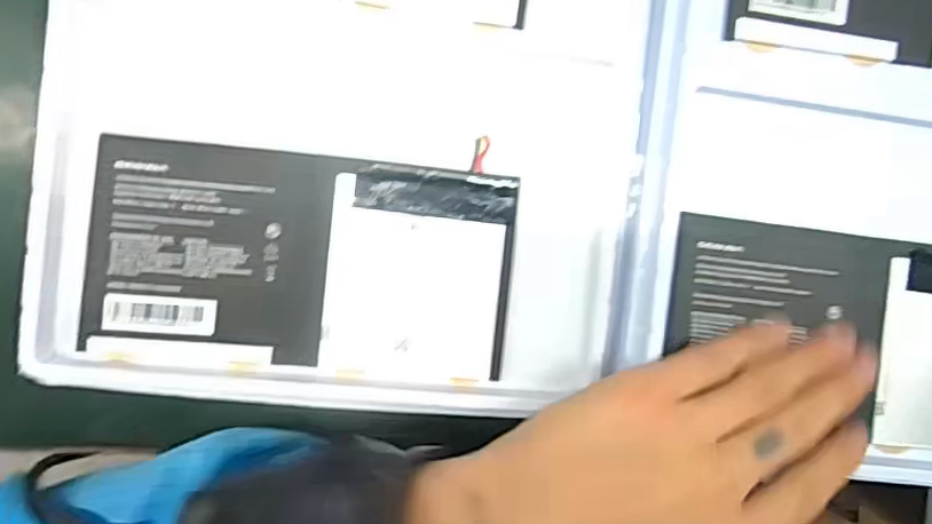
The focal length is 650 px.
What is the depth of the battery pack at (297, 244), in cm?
27.7
